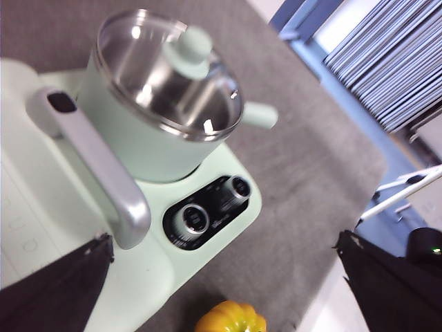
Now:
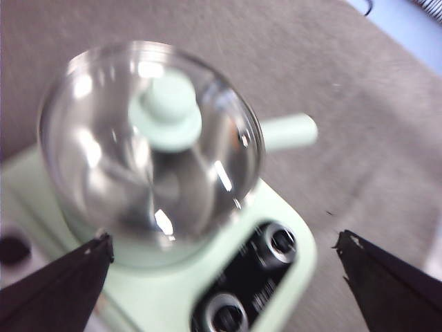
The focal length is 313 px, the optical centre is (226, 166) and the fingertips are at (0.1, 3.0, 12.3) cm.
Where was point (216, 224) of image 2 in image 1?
[197, 135]
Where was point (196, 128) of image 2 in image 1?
[203, 74]
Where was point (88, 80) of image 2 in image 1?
[138, 30]
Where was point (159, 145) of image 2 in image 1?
[178, 68]
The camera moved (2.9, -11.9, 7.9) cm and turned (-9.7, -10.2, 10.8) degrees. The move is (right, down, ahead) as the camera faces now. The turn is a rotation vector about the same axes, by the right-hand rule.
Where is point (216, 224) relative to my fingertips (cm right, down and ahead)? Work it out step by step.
In image 1: (197, 135)
Lens distortion: small
Without the rotation = (197, 135) rotated by (9.7, 10.2, -10.8) degrees = (242, 81)
Disparity in y = 81 − 224 = -143 px
Pixels from centre = 81 − 166 = -85 px
Depth = (focal length × move down − pixels from centre × move ahead) / disparity = (313 × (-11.9) − (-85) × 7.9) / (-143) = (-3724.7 − (-671.5)) / (-143) = -3053.2 / (-143) = 21.4 cm
Right of the camera = (x − centre x) × depth / focal length = (216 − 226) × 21.4 / 313 = -0.7 cm
Down from the camera = (y − centre y) × depth / focal length = (224 − 166) × 21.4 / 313 = 4.0 cm
From the fingertips = (right, down, depth) − fingertips = (-0.7, 4.0, 21.4) − (0.1, 3.0, 12.3) = (-0.8, 1.0, 9.1) cm
Between the fingers? no
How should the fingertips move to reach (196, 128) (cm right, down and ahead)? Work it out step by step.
In image 1: (203, 74)
Lens distortion: small
Without the rotation = (203, 74) rotated by (9.7, 10.2, -10.8) degrees = (236, 14)
Disparity in y = 14 − 128 = -114 px
Pixels from centre = 14 − 166 = -152 px
Depth = (focal length × move down − pixels from centre × move ahead) / disparity = (313 × (-11.9) − (-152) × 7.9) / (-114) = (-3724.7 − (-1200.8)) / (-114) = -2523.9 / (-114) = 22.1 cm
Right of the camera = (x − centre x) × depth / focal length = (196 − 226) × 22.1 / 313 = -2.1 cm
Down from the camera = (y − centre y) × depth / focal length = (128 − 166) × 22.1 / 313 = -2.7 cm
From the fingertips = (right, down, depth) − fingertips = (-2.1, -2.7, 22.1) − (0.1, 3.0, 12.3) = (-2.2, -5.7, 9.8) cm
Between the fingers? no
